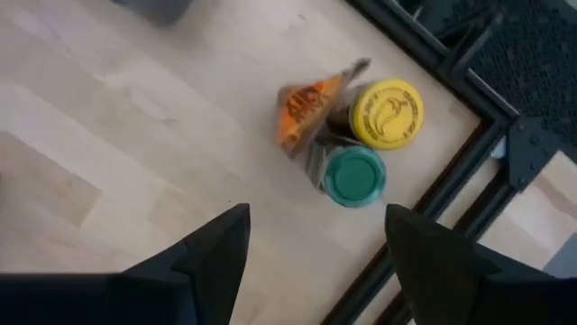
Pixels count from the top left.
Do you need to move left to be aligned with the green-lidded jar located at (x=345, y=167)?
no
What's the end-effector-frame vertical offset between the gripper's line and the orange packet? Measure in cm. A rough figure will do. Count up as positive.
2
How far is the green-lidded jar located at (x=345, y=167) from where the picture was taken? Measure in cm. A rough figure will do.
20
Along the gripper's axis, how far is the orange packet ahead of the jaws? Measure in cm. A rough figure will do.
15
